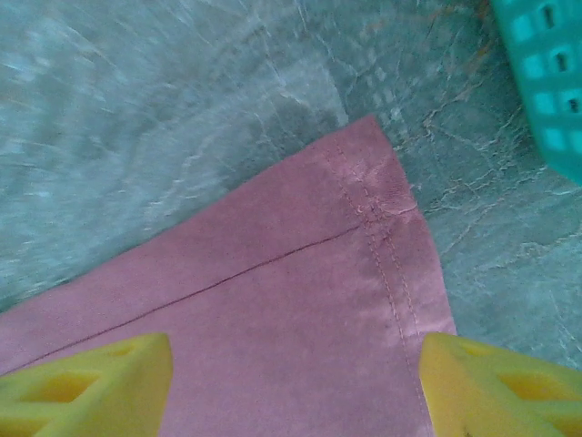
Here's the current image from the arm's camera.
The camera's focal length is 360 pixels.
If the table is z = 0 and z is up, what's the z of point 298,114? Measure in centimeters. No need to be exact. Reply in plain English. Relative to the table, the height of point 298,114 is 0 cm.
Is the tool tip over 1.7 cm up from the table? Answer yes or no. yes
